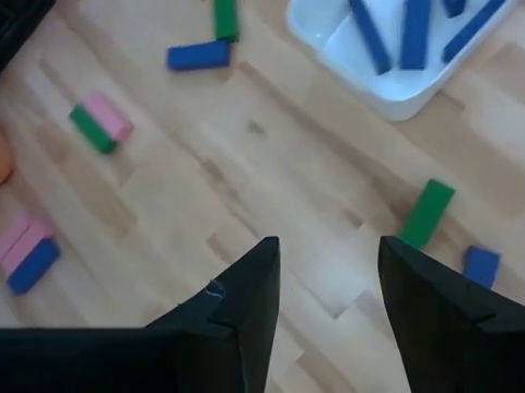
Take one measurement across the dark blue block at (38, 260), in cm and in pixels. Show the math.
Physical size ≈ 7.9 cm
Edges: (12, 290), (54, 243)
Apparent size = sqrt((54 - 12)^2 + (290 - 243)^2) = 63 px
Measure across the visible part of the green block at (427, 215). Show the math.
Physical size ≈ 2.5 cm
Edges: (413, 207), (439, 221)
Apparent size = sqrt((439 - 413)^2 + (221 - 207)^2) = 30 px
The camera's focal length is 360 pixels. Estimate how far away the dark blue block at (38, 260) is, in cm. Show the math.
Depth = focal length * physical size / apparent size = 360 * 7.9 / 63 = 45.1 cm
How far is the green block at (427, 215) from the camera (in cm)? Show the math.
Depth = focal length * physical size / apparent size = 360 * 2.5 / 30 = 30.0 cm
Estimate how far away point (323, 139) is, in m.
0.37
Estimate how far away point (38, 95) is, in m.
0.48
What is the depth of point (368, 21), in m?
0.34
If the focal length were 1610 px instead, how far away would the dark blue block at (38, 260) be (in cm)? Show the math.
Depth = focal length * physical size / apparent size = 1610 * 7.9 / 63 = 201.9 cm
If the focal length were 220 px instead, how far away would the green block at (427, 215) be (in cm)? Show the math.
Depth = focal length * physical size / apparent size = 220 * 2.5 / 30 = 18.3 cm
